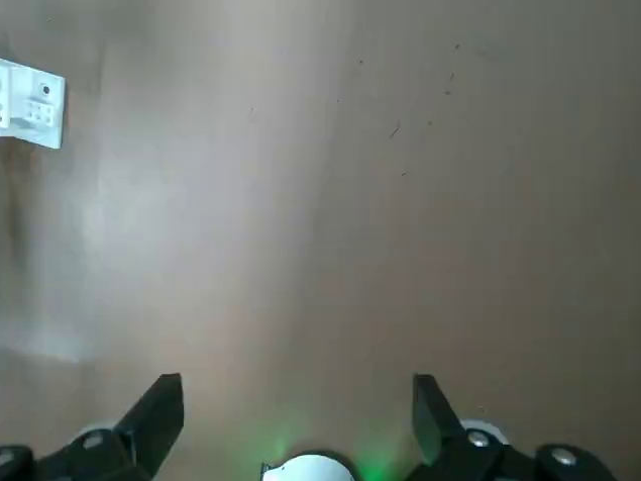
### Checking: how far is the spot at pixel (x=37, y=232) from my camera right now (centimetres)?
59.9

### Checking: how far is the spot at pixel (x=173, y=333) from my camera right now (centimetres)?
63.6

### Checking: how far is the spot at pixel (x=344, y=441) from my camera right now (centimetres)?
67.4

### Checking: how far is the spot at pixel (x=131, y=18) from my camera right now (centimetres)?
50.5

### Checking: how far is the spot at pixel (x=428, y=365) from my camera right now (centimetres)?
62.2

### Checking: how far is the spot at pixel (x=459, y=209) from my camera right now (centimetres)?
54.9

